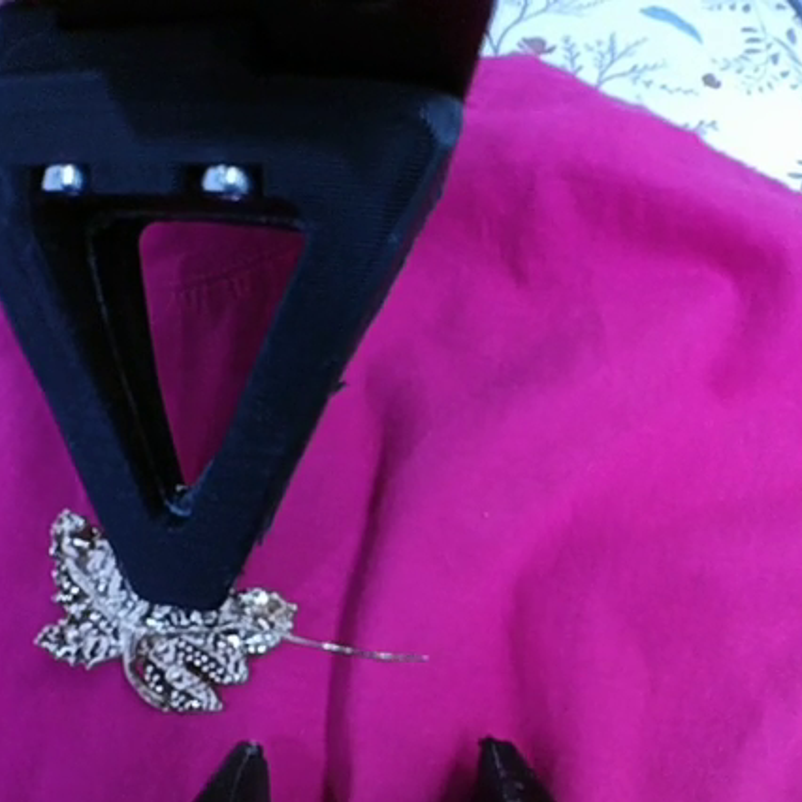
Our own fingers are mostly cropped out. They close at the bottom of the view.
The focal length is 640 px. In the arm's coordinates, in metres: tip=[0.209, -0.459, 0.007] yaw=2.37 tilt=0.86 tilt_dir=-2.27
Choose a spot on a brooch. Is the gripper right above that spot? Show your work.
Brooch: at (153, 631)
Where the gripper would land: (374, 767)
Error right in the image ~ -0.039 m
Error up in the image ~ 0.022 m
Image right, in the arm's axes = (cos(yaw), sin(yaw)) = (cos(2.37), sin(2.37)) = (-0.717, 0.697)
Image up, in the arm's axes = (-sin(yaw), cos(yaw)) = (-0.697, -0.717)
Move = error right * image right + error up * image up = -0.039 * (-0.717, 0.697) + 0.022 * (-0.697, -0.717) = (0.013, -0.043) m
Goal = tip + move = (0.209, -0.459) + (0.013, -0.043) = (0.222, -0.502) m
Distance to move = sqrt(0.013**2 + (-0.043)**2) = 0.045 m
Lined up (within 0.02 m)? 0.045 >= 0.02, so no
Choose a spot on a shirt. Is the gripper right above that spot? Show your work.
Shirt: at (622, 375)
Where the gripper would land: (374, 767)
Error right in the image ~ 0.047 m
Error up in the image ~ 0.068 m
Image right, in the arm's axes = (cos(yaw), sin(yaw)) = (cos(2.37), sin(2.37)) = (-0.717, 0.697)
Image up, in the arm's axes = (-sin(yaw), cos(yaw)) = (-0.697, -0.717)
Move = error right * image right + error up * image up = 0.047 * (-0.717, 0.697) + 0.068 * (-0.697, -0.717) = (-0.081, -0.016) m
Goal = tip + move = (0.209, -0.459) + (-0.081, -0.016) = (0.128, -0.475) m
Distance to move = sqrt((-0.081)**2 + (-0.016)**2) = 0.083 m
Lined up (within 0.02 m)? 0.083 >= 0.02, so no
